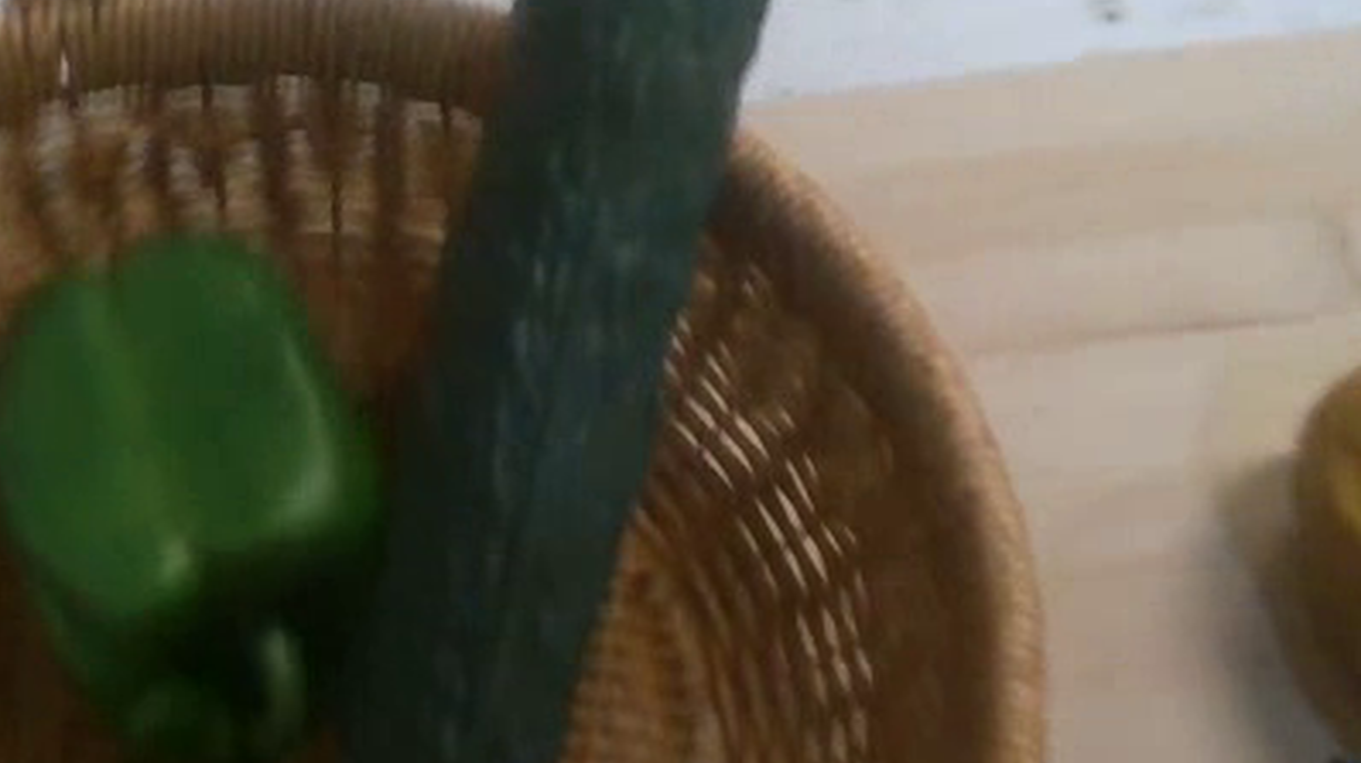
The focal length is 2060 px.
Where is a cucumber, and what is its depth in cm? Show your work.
Location: (634, 29)
Endpoints: (436, 328), (661, 386)
Apparent span = √((661 - 436)² + (386 - 328)²) = 232 px
True span ≈ 3.7 cm
Distance from the camera = focal length × true span / apparent span = 2060 × 3.7 / 232 = 32.9 cm
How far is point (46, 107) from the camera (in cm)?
38.7
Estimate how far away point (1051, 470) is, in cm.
41.4
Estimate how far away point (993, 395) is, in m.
0.423
